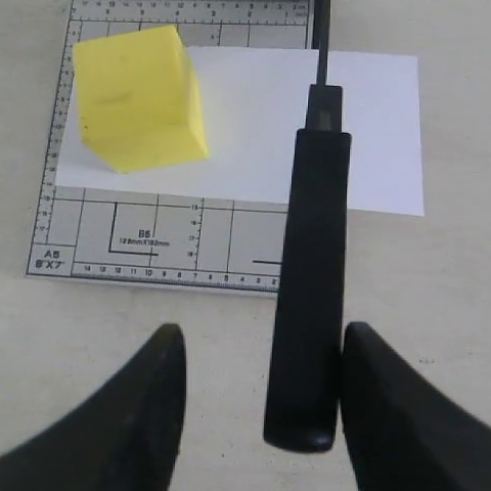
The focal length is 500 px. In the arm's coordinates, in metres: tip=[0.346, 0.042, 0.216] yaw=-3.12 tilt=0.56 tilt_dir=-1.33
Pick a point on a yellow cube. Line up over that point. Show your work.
Yellow cube: at (139, 97)
Going straight down, the gripper lands at: (263, 357)
Gap right in the picture ~ -0.086 m
Gap up in the picture ~ 0.129 m
Picture right, in the arm's axes = (cos(yaw), sin(yaw)) = (cos(-3.12), sin(-3.12)) = (-1.000, -0.022)
Picture up, in the arm's axes = (-sin(yaw), cos(yaw)) = (0.022, -1.000)
Move = gap right * picture right + gap up * picture up = -0.086 * (-1.000, -0.022) + 0.129 * (0.022, -1.000) = (0.089, -0.127) m
Target = tip + move = (0.346, 0.042) + (0.089, -0.127) = (0.435, -0.085) m
Distance to move = sqrt(0.089**2 + (-0.127)**2) = 0.155 m
Lined up before moving (within 0.02 m)? 0.155 >= 0.02, so no
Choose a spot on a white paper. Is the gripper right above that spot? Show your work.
White paper: at (369, 133)
Going straight down, the gripper lands at: (263, 357)
Gap right in the picture ~ 0.046 m
Gap up in the picture ~ 0.132 m
Picture right, in the arm's axes = (cos(yaw), sin(yaw)) = (cos(-3.12), sin(-3.12)) = (-1.000, -0.022)
Picture up, in the arm's axes = (-sin(yaw), cos(yaw)) = (0.022, -1.000)
Move = gap right * picture right + gap up * picture up = 0.046 * (-1.000, -0.022) + 0.132 * (0.022, -1.000) = (-0.043, -0.133) m
Target = tip + move = (0.346, 0.042) + (-0.043, -0.133) = (0.303, -0.091) m
Distance to move = sqrt((-0.043)**2 + (-0.133)**2) = 0.140 m
Lined up (within 0.02 m)? 0.140 >= 0.02, so no
